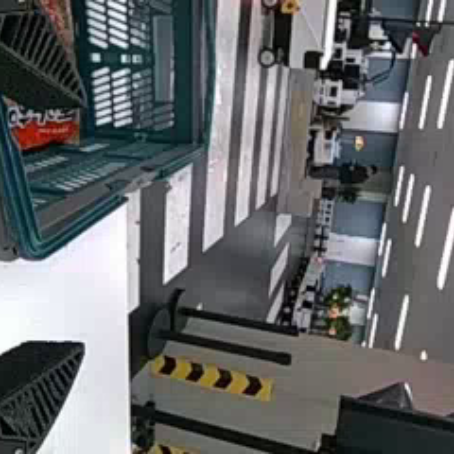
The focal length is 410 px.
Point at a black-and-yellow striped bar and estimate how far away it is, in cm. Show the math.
Pixel: (207, 375)
Opposite edges: (154, 364), (270, 391)
Apparent size = sqrt((270 - 154)^2 + (391 - 364)^2) = 119 px
Physical size: about 76.8 cm
Distance from the camera = focal length * physical size / apparent size = 410 * 76.8 / 119 = 264.6 cm
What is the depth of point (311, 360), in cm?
285.1
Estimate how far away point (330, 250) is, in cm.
1350.6
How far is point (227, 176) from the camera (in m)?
3.72
